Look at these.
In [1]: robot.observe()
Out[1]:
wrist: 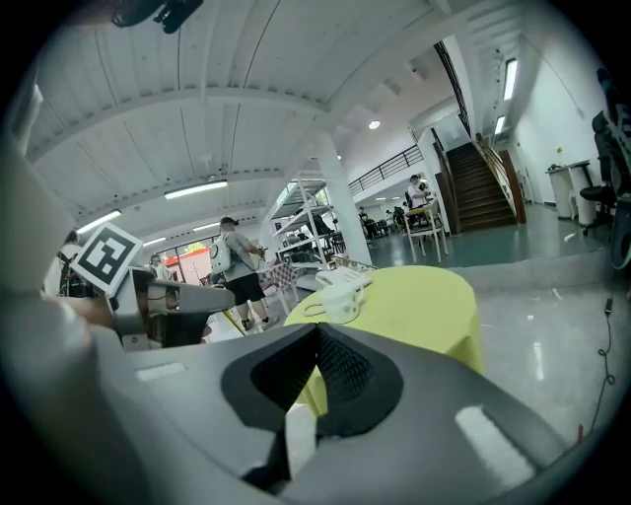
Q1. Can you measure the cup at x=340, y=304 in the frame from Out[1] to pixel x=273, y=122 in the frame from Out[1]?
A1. About 2.57 m.

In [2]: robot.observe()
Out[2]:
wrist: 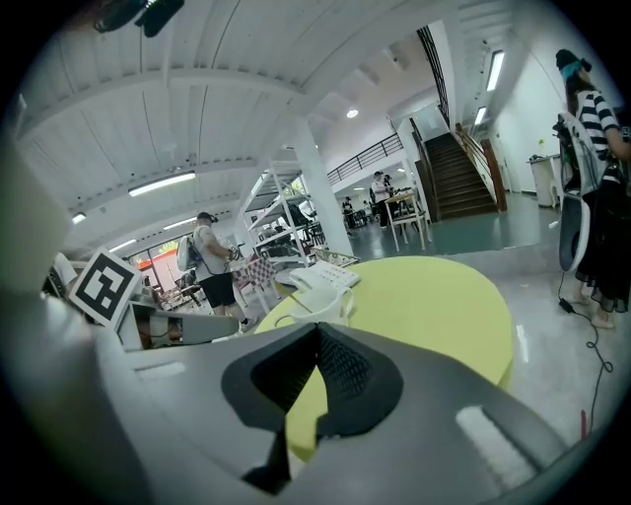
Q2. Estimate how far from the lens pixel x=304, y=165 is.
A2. About 1.94 m.

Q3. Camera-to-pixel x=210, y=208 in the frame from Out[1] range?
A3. About 3.95 m.

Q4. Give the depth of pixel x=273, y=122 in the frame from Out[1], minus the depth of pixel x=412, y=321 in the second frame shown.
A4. 1.54 m.

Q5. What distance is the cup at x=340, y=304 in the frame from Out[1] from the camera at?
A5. About 0.36 m.

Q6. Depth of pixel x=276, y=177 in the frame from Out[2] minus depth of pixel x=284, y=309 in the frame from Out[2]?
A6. About 1.34 m.

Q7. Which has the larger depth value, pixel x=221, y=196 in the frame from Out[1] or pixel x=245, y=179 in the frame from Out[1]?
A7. Pixel x=221, y=196 in the frame from Out[1].

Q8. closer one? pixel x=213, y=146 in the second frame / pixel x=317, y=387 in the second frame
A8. Pixel x=317, y=387 in the second frame.

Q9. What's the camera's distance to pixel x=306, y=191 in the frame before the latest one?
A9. About 2.44 m.

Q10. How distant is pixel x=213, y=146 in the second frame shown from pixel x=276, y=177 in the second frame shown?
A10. About 1.48 m.

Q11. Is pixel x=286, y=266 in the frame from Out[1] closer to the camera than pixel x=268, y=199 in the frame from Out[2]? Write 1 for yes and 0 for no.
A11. 1

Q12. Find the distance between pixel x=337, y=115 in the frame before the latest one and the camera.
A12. About 1.68 m.

